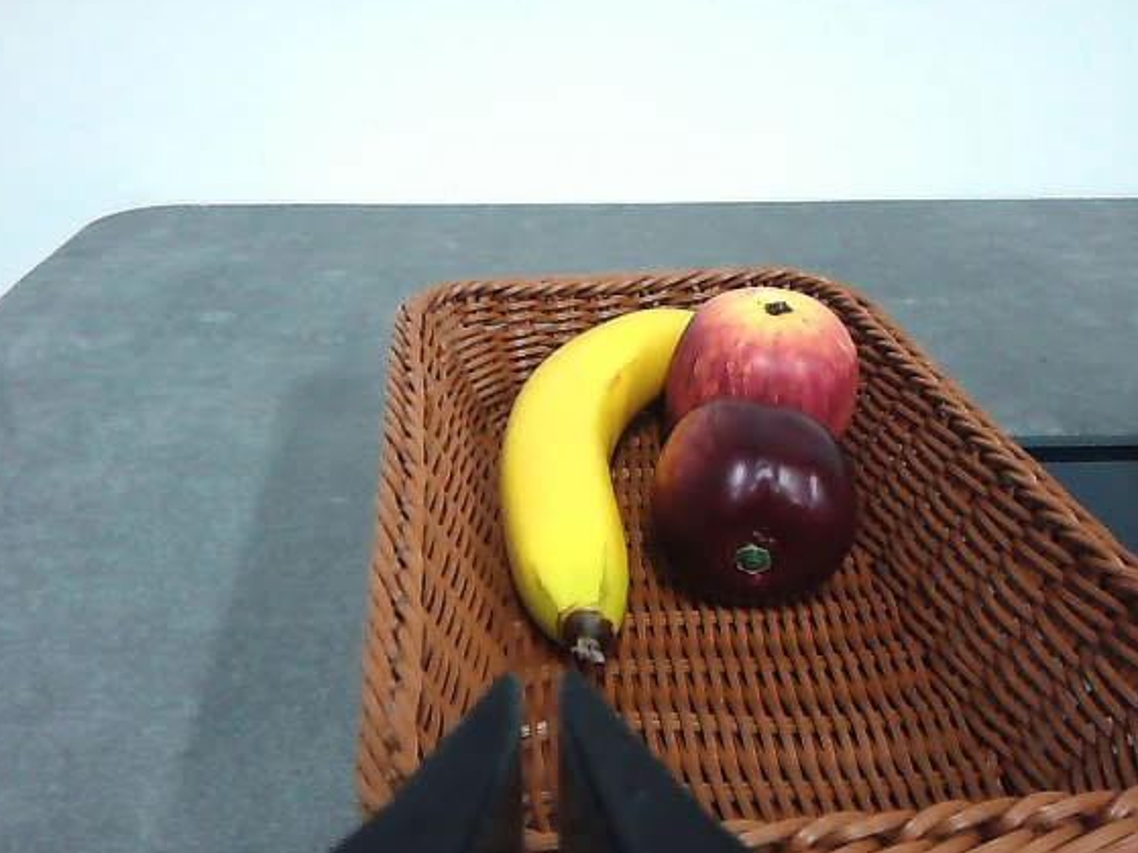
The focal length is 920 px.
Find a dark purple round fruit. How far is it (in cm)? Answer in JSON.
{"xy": [754, 499], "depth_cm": 27.6}
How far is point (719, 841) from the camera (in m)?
0.080
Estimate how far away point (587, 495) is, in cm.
28.8
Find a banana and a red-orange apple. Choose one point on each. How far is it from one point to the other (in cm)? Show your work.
Banana: pixel (566, 479), depth ≈ 29.4 cm
Red-orange apple: pixel (764, 355), depth ≈ 32.1 cm
Gap in the image plane ≈ 8.2 cm
Depth gap = 32.1 − 29.4 = 2.7 cm
Distance = √(gap in the image plane² + depth gap²) = √(8.2² + 2.7²) = 8.6 cm
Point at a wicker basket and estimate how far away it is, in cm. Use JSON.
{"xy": [446, 601], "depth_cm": 24.9}
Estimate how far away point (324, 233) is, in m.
0.653
